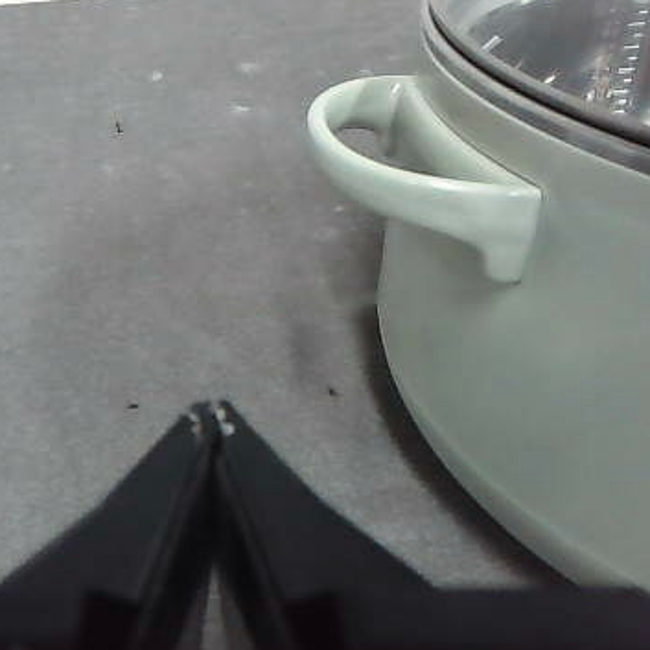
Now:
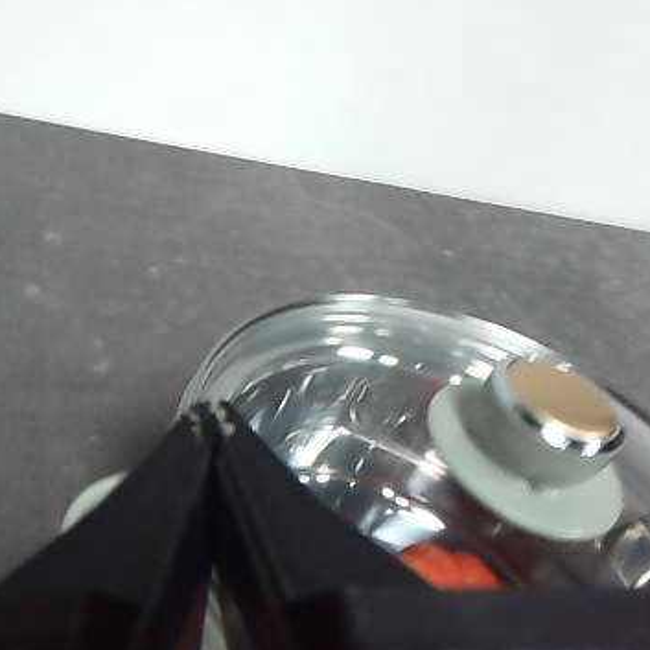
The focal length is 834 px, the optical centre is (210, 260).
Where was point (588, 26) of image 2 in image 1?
out of view
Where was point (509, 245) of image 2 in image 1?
out of view
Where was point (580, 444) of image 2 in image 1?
out of view
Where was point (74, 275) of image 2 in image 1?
[281, 90]
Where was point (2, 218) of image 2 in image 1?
[194, 62]
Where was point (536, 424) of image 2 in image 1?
out of view
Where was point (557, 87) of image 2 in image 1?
out of view
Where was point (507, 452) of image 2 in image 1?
out of view
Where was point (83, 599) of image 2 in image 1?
on the gripper
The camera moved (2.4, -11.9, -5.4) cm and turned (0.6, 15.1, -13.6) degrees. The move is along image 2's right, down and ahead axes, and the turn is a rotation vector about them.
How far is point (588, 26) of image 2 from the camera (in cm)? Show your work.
Same point in image 1: out of view, so can't triangulate
Depth by eye ≈ 84.7 cm
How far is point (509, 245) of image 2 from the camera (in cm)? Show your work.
Same point in image 1: out of view, so can't triangulate
Depth by eye ≈ 86.3 cm
